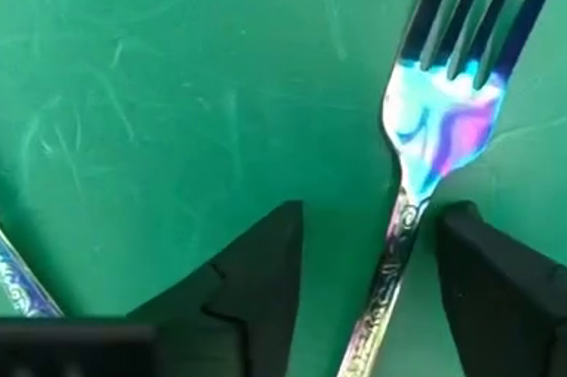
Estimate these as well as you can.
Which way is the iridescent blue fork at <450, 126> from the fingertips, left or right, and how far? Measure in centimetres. Right: 1.5 cm
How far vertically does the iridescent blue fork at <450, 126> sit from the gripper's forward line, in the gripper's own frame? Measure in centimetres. Up: 2.5 cm
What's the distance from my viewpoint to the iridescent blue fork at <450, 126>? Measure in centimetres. 9.6 cm
